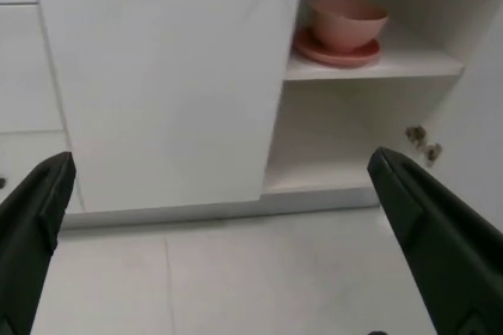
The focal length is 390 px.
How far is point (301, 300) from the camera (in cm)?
83.1
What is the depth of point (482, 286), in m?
0.079
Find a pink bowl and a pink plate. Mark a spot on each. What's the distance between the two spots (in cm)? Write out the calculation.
Pink bowl: pixel (348, 31), depth ≈ 71.8 cm
Pink plate: pixel (350, 60), depth ≈ 72.4 cm
Gap in the image plane ≈ 5.1 cm
Depth gap = 72.4 - 71.8 = 0.6 cm
Straight-line distance = √(gap in the image plane² + depth gap²) = √(5.1² + 0.6²) = 5.1 cm
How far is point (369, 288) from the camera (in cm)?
85.6
